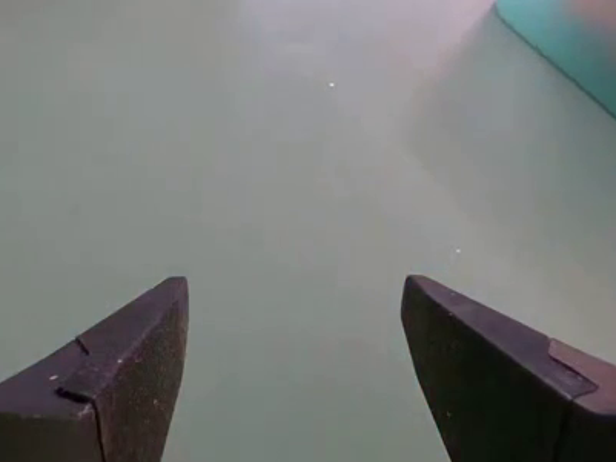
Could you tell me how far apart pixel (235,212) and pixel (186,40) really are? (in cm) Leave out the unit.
10
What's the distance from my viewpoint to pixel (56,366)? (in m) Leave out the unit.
0.06
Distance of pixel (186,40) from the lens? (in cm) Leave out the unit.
25
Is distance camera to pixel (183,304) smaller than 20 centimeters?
Yes
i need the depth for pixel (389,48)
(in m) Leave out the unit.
0.26
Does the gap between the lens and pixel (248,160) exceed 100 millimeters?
Yes
